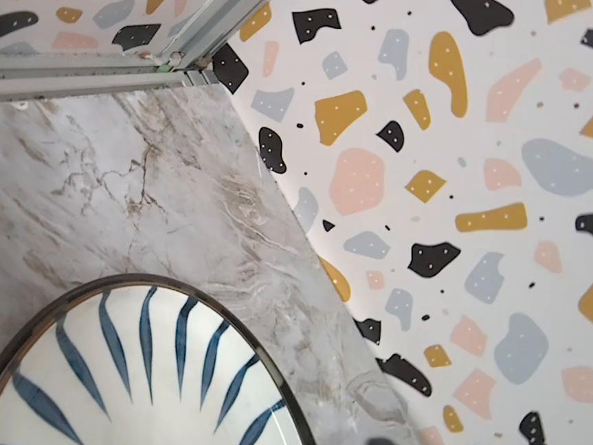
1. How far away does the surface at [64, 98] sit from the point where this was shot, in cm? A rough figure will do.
27
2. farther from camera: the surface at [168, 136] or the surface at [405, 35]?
surface at [405, 35]
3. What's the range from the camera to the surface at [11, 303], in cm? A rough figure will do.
19
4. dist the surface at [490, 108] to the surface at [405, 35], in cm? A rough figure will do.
9
